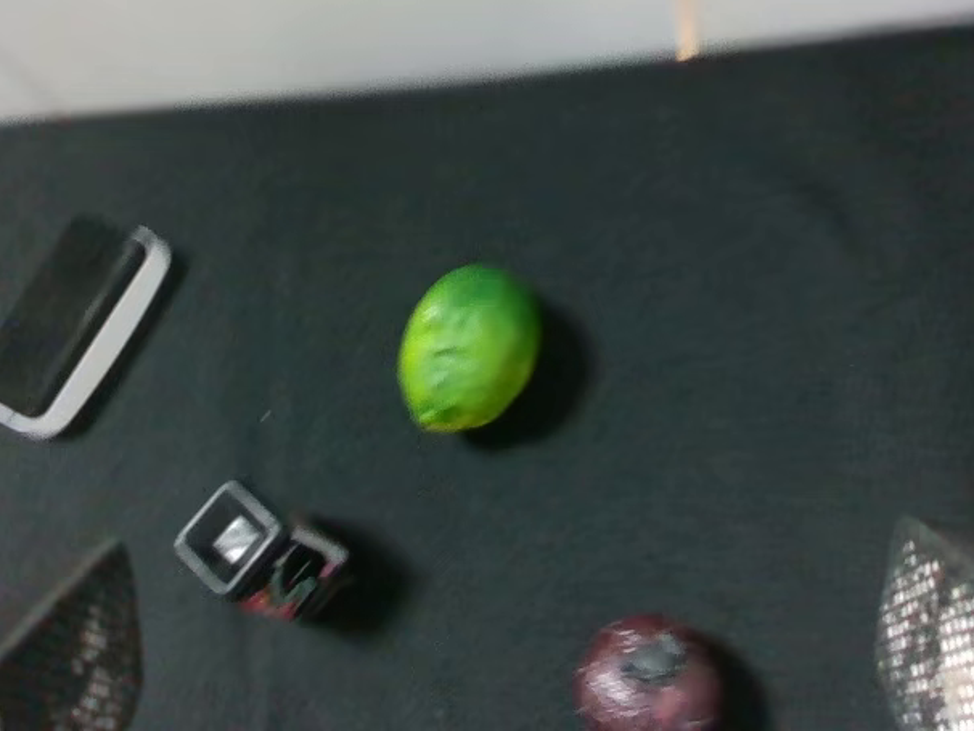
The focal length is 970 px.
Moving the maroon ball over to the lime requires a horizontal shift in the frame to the left.
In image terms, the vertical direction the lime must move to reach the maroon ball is down.
